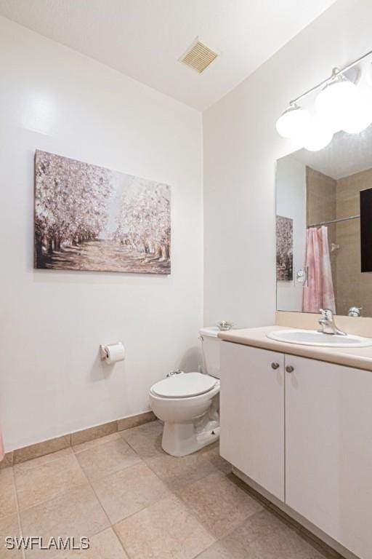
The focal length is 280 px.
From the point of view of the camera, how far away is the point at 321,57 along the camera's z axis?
5.23 ft

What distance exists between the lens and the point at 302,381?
1097 mm

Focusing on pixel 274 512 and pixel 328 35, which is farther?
pixel 328 35

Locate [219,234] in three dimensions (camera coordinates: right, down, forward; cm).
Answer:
(27, -36, 229)

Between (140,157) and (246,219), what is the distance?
3.03 feet

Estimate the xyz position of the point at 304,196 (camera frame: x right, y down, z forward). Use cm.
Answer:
(72, -50, 172)

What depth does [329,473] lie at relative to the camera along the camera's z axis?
3.30 ft

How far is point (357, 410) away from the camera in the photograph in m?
0.93

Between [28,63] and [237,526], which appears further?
[28,63]

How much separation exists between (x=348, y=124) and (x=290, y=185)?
16.6 inches

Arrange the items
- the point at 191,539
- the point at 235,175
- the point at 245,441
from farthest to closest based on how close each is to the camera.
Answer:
the point at 235,175
the point at 245,441
the point at 191,539

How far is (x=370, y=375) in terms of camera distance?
0.90 m

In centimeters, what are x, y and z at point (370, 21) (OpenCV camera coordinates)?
(91, -127, 139)

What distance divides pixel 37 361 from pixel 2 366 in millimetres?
177

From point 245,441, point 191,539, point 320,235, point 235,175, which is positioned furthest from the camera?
point 235,175

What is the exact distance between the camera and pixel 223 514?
1.25 meters

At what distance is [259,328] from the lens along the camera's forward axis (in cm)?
167

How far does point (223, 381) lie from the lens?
1.48 meters

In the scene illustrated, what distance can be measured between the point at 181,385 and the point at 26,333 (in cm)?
98

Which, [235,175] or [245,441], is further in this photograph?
[235,175]

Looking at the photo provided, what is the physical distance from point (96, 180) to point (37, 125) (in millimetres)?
441

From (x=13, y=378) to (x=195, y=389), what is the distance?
105 cm

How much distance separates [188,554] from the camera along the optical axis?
1060 mm
